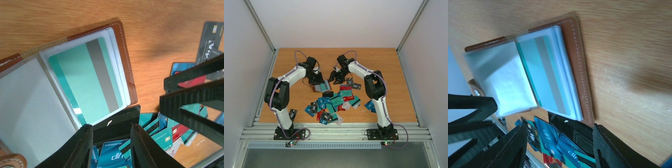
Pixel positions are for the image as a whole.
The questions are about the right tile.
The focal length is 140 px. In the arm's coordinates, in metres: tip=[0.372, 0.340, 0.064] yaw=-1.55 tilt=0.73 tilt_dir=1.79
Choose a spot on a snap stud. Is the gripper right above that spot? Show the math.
Snap stud: pixel (477, 92)
Where the gripper would land: (596, 97)
Offset right in the image ~ -0.141 m
Offset up in the image ~ -0.032 m (measured in the arm's xy plane; from this camera angle, the point appears above the landing spot)
Image right, in the arm's axes = (cos(yaw), sin(yaw)) = (cos(-1.55), sin(-1.55)) = (0.021, -1.000)
Image up, in the arm's axes = (-sin(yaw), cos(yaw)) = (1.000, 0.021)
Move = offset right * image right + offset up * image up = -0.141 * (0.021, -1.000) + (-0.032) * (1.000, 0.021) = (-0.035, 0.140) m
Target = tip + move = (0.372, 0.340) + (-0.035, 0.140) = (0.337, 0.480) m
Distance to move = sqrt((-0.035)**2 + 0.140**2) = 0.144 m
Lined up (within 0.02 m)? 0.144 >= 0.02, so no
